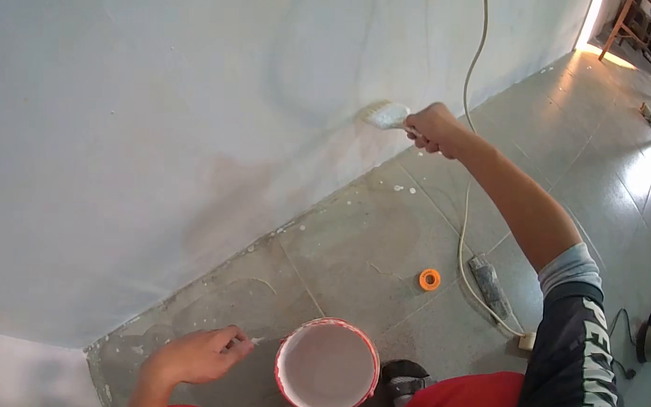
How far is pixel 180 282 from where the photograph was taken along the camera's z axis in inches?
27.35

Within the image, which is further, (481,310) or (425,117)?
(481,310)

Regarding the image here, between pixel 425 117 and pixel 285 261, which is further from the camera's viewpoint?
pixel 285 261

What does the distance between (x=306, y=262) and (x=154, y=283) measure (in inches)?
15.92

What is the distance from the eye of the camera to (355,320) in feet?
2.089

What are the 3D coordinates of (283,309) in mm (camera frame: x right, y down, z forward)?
(-100, 257, 665)

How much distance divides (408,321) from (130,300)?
71.8 centimetres

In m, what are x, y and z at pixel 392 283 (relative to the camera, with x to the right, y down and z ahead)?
(0.163, 0.189, 0.661)

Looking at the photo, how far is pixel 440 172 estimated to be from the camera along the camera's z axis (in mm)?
772

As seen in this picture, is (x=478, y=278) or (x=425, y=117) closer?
(x=425, y=117)

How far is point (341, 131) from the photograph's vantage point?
22.86 inches

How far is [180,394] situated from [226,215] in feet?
1.684

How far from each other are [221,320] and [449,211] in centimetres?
65.8

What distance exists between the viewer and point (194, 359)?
278mm

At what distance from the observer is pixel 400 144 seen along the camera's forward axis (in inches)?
30.74

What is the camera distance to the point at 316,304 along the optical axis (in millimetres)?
663

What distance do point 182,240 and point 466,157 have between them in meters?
0.559

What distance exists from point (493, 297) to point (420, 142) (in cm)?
43.7

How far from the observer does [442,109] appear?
0.412 meters

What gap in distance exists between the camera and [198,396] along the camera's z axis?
1.902ft

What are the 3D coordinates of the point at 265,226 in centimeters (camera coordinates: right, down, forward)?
(-15.4, 5.8, 73.0)
